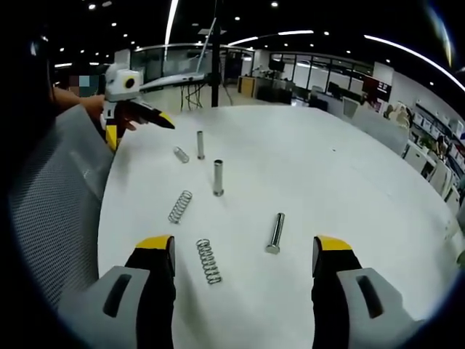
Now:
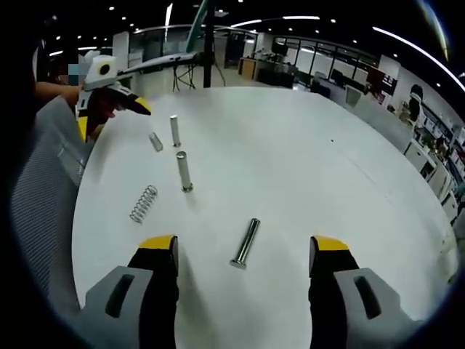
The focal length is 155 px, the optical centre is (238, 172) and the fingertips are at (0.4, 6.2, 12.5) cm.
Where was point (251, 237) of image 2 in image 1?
[280, 227]
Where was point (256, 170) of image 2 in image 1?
[273, 177]
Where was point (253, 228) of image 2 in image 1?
[280, 220]
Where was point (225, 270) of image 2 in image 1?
[260, 255]
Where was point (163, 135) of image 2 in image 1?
[186, 149]
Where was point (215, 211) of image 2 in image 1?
[245, 210]
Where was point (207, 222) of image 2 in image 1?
[237, 220]
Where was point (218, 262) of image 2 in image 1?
[253, 249]
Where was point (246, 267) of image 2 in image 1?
[279, 251]
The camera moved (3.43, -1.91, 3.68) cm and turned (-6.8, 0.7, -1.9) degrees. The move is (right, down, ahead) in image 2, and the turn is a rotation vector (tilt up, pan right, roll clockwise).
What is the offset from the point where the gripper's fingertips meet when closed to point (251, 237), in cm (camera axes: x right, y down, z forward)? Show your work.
In image 1: (280, 227)
Lens distortion: small
Corrected for the turn = (280, 227) rotated by (6.8, -0.7, 1.9) degrees = (275, 208)
Disparity in y = 208 - 237 = -29 px
Pixels from centre = 208 - 172 = 36 px
Depth = (focal length * move down - pixels from centre * move ahead) / disparity = (155 * (-1.91) - 36 * 3.68) / (-29) = (-296.05 - 132.48) / (-29) = -428.53 / (-29) = 14.8 cm
Right of the camera ≈ 1.4 cm
Down from the camera ≈ 6.6 cm
From the fingertips = (right, down, depth) - fingertips = (1.4, 6.6, 14.8) - (0.4, 6.2, 12.5) = (1.0, 0.4, 2.3) cm
Is that point where the fingertips would close? no
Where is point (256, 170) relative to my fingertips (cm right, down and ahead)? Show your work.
In image 1: (273, 177)
Lens distortion: too large to triangulate
Depth by eye ≈ 24.1 cm
Right of the camera = (x - centre x) * depth / focal length = (256 - 238) * 24.1 / 155 = 2.8 cm
Down from the camera = (y - centre y) * depth / focal length = (170 - 172) * 24.1 / 155 = -0.3 cm
From the fingertips = (right, down, depth) - fingertips = (2.8, -0.3, 24.1) - (0.4, 6.2, 12.5) = (2.4, -6.5, 11.6) cm
Is that point where the fingertips would close? no
